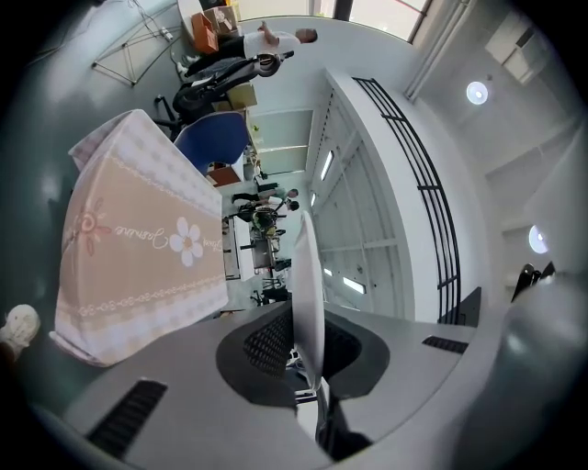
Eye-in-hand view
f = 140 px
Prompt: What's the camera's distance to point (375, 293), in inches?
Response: 98.4 in

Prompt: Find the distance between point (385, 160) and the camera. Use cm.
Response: 147.6 cm

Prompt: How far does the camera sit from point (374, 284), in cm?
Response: 251.4 cm

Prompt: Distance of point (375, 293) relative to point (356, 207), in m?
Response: 1.890 m

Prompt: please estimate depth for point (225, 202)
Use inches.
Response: 108.3 in

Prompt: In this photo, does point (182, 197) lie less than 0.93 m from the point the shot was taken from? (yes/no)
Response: Yes

